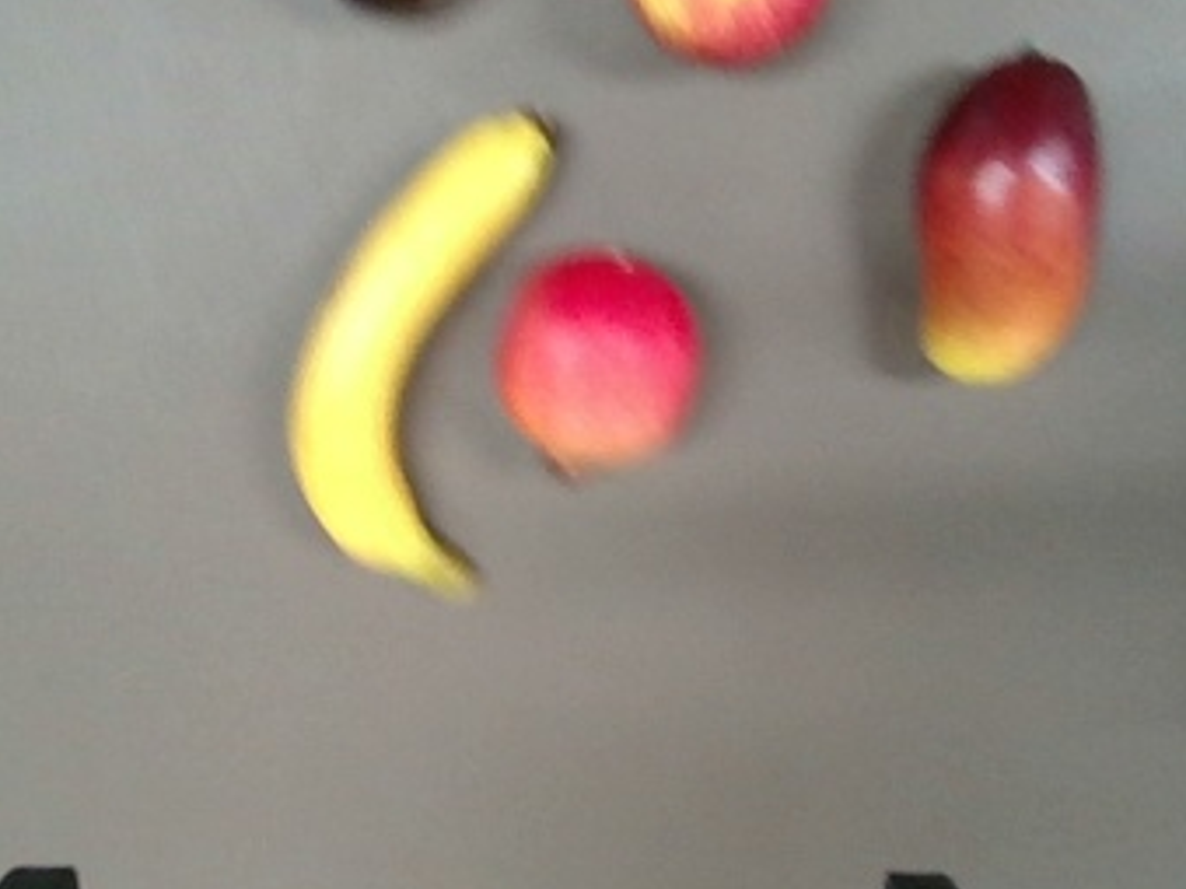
Slicing the image top to bottom at a point between the red-and-yellow mango-like fruit near <1012, 162> and the banana, would the red-and-yellow mango-like fruit near <1012, 162> be in the right or left half?
1: right
2: left
Answer: 1
With x increasing rightward in the image, would sorting the list [the red-and-yellow mango-like fruit near <1012, 162>, the banana] by descending x leave it unchanged?
1: yes
2: no
Answer: 1
